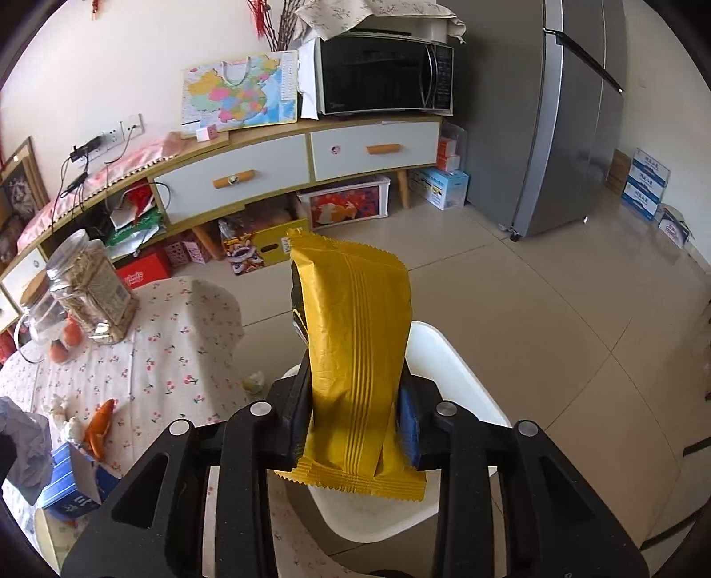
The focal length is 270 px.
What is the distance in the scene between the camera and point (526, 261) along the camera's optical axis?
84.3 cm

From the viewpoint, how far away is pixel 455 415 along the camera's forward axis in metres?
0.07

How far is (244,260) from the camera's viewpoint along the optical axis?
2.646ft

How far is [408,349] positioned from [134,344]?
383 mm

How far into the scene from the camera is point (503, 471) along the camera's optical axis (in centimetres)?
5.9

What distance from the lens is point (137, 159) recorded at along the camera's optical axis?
550mm

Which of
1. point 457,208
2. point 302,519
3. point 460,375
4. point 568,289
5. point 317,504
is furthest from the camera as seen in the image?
point 457,208

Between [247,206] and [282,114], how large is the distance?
349 millimetres

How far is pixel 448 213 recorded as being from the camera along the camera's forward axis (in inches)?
41.92

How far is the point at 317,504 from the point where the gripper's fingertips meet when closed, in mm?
189

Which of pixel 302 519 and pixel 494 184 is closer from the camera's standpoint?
pixel 302 519

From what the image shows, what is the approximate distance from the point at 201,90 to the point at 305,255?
39.45 inches

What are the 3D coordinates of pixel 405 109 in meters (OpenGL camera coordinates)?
(0.156, 0.570, -0.718)

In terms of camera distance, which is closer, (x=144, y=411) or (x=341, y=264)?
(x=341, y=264)

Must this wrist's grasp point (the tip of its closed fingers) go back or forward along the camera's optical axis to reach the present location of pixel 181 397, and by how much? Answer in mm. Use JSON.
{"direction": "forward", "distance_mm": 104}

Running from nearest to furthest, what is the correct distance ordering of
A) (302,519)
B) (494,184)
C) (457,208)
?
(302,519)
(494,184)
(457,208)

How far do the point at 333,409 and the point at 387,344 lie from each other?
1.17 inches

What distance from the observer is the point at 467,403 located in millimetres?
309

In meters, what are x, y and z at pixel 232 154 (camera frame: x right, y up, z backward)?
(-0.349, 0.382, -0.649)

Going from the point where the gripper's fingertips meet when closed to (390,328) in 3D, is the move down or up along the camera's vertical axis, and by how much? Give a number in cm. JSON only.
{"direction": "up", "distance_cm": 2.3}

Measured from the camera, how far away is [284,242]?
82.6 cm

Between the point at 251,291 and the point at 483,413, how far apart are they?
70.3 cm

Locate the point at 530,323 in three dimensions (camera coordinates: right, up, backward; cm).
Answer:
(49.5, -9.3, -66.0)

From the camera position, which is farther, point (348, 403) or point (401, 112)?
point (401, 112)

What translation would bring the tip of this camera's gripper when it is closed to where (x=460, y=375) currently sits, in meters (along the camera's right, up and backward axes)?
(0.127, -0.069, -0.181)

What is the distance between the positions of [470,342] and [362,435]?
62.3cm

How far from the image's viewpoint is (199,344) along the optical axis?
0.29 metres
